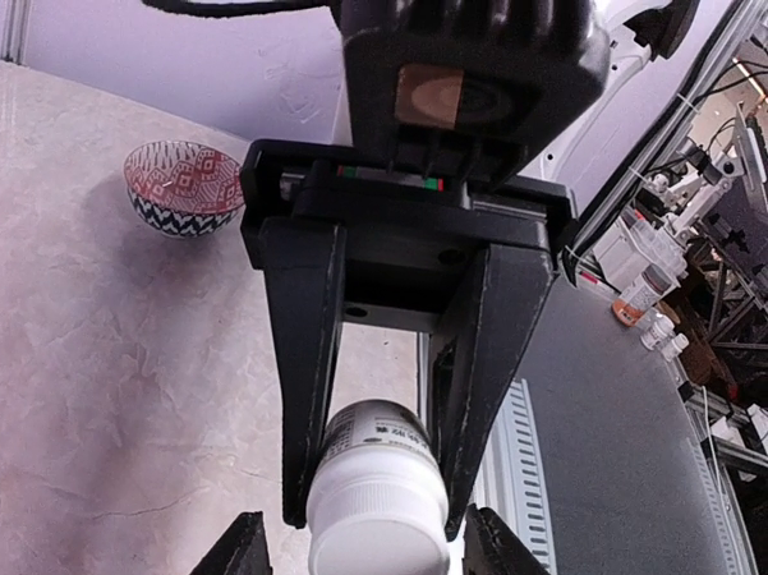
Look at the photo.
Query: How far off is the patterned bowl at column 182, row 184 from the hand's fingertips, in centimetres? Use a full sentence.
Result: The Euclidean distance from the gripper fingertips to the patterned bowl at column 182, row 184 is 40.0 cm.
